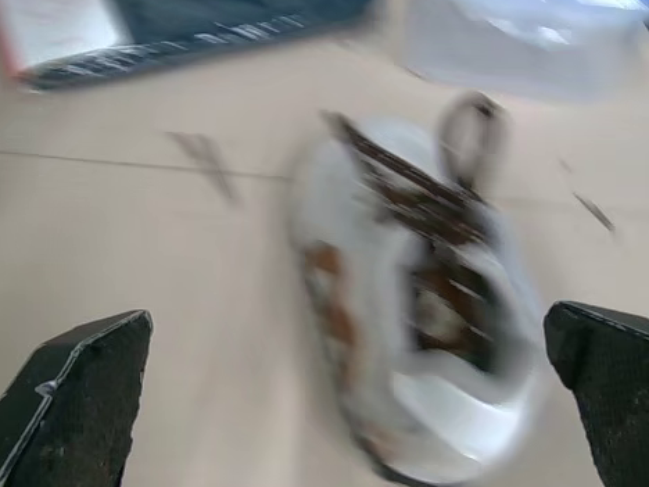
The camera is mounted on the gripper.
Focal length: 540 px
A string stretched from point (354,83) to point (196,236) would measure fourteen centimetres.
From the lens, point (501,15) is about twenty-six centimetres away.
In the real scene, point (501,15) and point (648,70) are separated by fourteen centimetres, point to point.
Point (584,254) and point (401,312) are thirteen centimetres apart.
